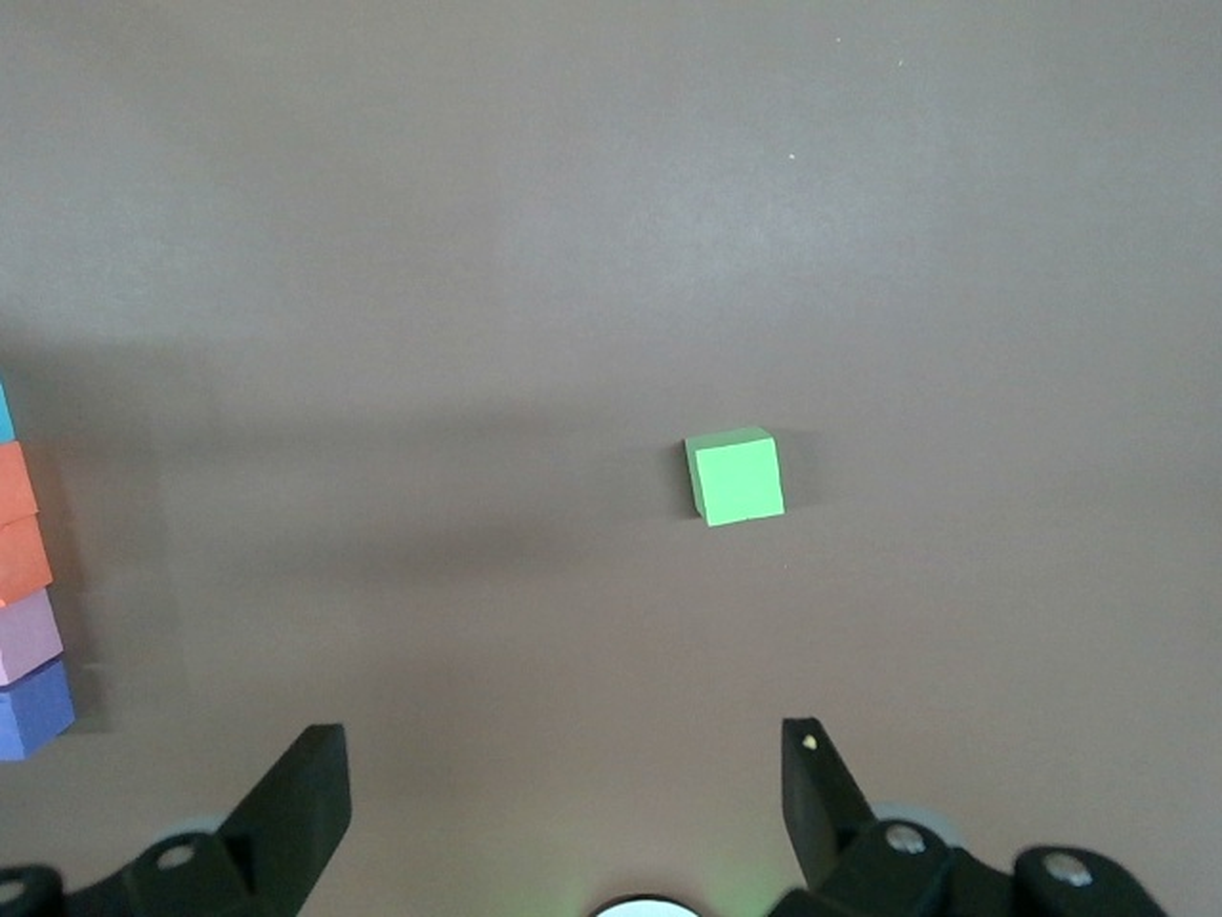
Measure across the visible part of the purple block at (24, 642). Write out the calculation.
Real span: about 5.6 cm
Opposite edges: (13, 604), (32, 668)
Span in pixels = sqrt((32 - 13)^2 + (668 - 604)^2) = 67 px
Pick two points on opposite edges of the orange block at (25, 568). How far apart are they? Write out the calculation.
Real span: about 6.3 cm
Opposite edges: (25, 518), (25, 597)
Span in pixels = 597 - 518 = 79 px
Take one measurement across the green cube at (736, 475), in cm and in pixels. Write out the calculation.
Real span: about 6.4 cm
Opposite edges: (693, 483), (778, 469)
Span in pixels = sqrt((778 - 693)^2 + (483 - 469)^2) = 86 px
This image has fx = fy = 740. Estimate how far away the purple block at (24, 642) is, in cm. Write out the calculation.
Depth = focal length * real span / span in pixels = 740 * 5.6 / 67 = 61.9 cm
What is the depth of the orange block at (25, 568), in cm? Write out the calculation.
Depth = focal length * real span / span in pixels = 740 * 6.3 / 79 = 59.0 cm
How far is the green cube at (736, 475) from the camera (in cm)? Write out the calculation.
Depth = focal length * real span / span in pixels = 740 * 6.4 / 86 = 55.1 cm
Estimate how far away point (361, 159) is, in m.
0.556
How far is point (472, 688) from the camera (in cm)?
64.8
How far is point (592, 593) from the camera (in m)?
0.629
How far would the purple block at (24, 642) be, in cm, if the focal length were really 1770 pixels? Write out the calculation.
Depth = focal length * real span / span in pixels = 1770 * 5.6 / 67 = 147.9 cm
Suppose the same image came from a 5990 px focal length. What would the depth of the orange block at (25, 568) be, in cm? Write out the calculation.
Depth = focal length * real span / span in pixels = 5990 * 6.3 / 79 = 477.7 cm
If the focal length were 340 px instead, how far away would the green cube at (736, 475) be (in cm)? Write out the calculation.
Depth = focal length * real span / span in pixels = 340 * 6.4 / 86 = 25.3 cm
